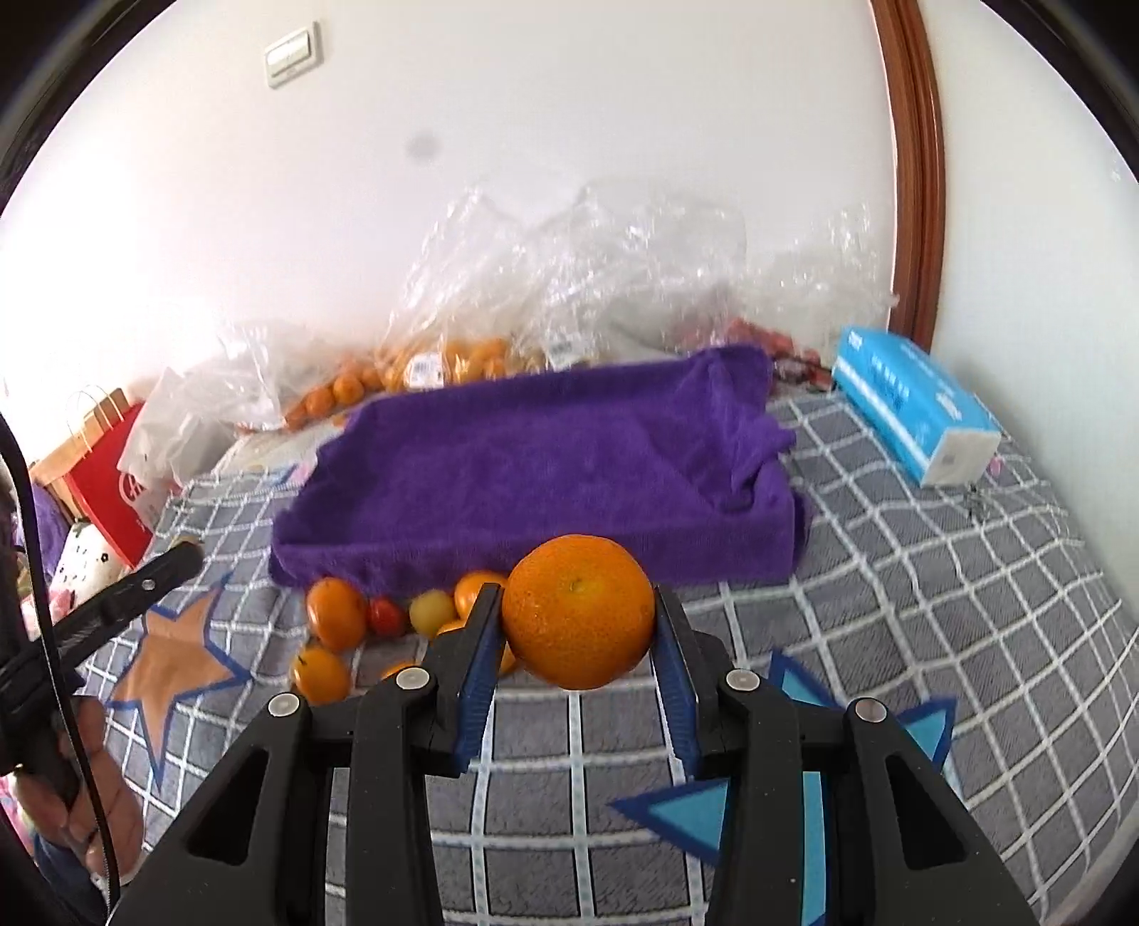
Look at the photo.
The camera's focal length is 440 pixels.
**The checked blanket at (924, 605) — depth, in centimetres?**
around 18.4 centimetres

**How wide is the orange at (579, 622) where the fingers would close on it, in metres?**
around 0.038 metres

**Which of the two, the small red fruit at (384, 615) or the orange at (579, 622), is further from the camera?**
the small red fruit

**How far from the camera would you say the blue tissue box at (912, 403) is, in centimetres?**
around 24.9 centimetres

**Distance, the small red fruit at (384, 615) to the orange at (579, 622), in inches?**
around 6.7 inches

